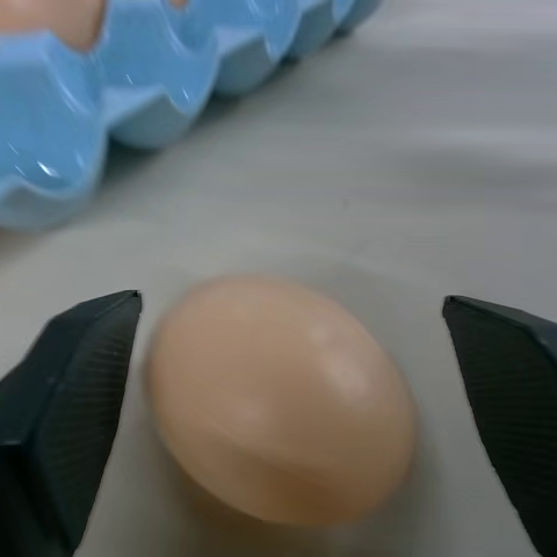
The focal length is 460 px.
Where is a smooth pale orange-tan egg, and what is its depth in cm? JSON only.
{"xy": [283, 411], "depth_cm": 7.7}
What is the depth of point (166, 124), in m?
0.146
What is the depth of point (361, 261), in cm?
13.4
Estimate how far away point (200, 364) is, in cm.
8.5
